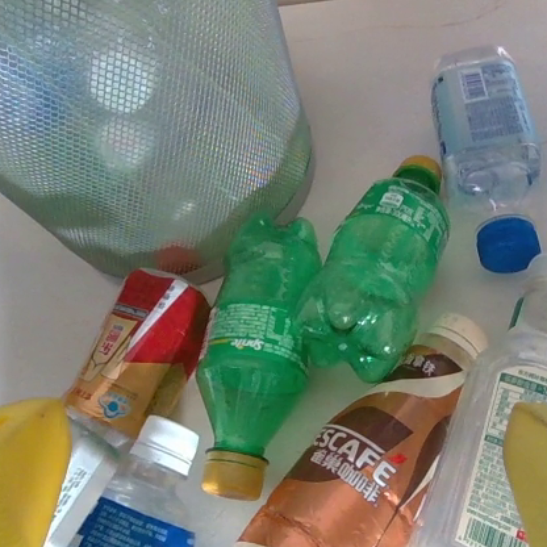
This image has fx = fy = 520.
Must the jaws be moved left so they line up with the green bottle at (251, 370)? Yes.
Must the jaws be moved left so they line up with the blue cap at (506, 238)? No.
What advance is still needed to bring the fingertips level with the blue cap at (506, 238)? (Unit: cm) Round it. 18 cm forward.
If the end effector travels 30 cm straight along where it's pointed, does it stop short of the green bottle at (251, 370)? No.
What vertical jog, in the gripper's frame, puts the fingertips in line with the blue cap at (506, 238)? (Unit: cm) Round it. 5 cm down.
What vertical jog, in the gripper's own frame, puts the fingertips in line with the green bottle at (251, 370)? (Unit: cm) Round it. 10 cm down.
